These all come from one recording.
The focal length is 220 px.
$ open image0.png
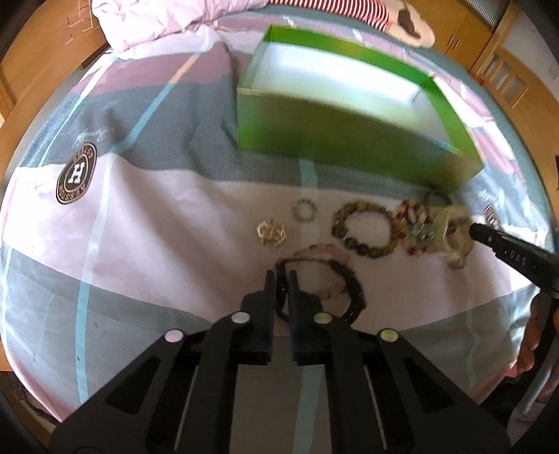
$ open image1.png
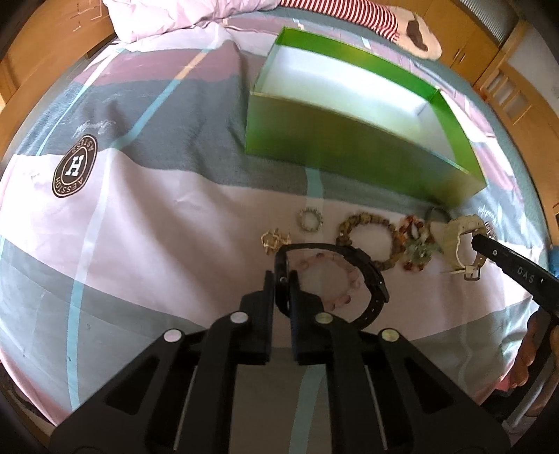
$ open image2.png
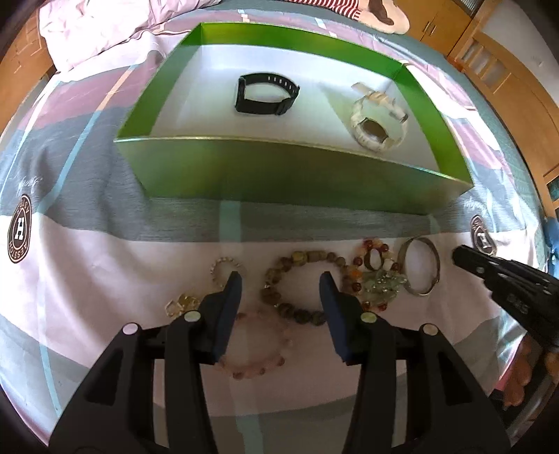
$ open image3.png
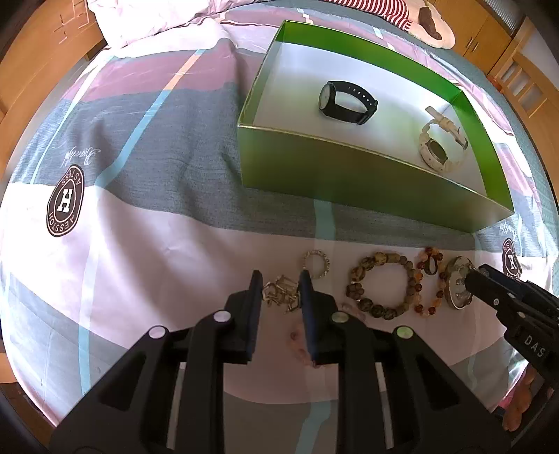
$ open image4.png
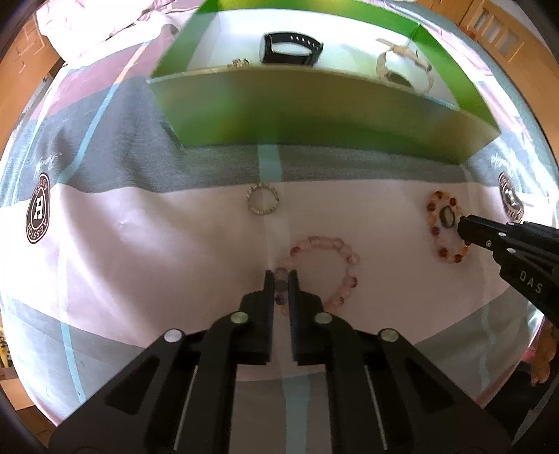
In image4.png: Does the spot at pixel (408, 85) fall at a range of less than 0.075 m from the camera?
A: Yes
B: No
B
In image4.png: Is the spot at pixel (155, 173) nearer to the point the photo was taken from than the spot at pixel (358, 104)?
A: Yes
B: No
B
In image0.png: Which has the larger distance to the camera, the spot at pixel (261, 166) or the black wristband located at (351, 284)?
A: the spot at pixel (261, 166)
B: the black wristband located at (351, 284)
A
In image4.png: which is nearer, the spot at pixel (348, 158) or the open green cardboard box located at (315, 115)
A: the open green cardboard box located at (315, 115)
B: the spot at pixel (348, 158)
A
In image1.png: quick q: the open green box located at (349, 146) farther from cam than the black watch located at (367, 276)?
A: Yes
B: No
A
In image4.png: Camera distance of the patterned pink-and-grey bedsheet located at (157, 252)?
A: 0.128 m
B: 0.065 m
A
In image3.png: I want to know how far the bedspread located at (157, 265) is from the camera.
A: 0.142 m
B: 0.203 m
A
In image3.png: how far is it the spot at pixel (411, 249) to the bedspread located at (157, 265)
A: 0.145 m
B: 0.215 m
B
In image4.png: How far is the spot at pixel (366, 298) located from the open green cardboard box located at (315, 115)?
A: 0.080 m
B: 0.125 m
B
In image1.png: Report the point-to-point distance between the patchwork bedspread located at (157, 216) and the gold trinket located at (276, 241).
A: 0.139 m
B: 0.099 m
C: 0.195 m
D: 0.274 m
B
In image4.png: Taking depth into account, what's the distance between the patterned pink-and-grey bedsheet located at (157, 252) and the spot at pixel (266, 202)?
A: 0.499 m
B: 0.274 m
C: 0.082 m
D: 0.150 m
C
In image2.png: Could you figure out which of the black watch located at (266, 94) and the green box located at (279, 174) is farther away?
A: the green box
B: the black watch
B
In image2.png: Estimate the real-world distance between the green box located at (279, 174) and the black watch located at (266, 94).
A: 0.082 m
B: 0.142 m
B
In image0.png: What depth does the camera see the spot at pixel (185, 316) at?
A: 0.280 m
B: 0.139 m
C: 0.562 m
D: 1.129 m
B
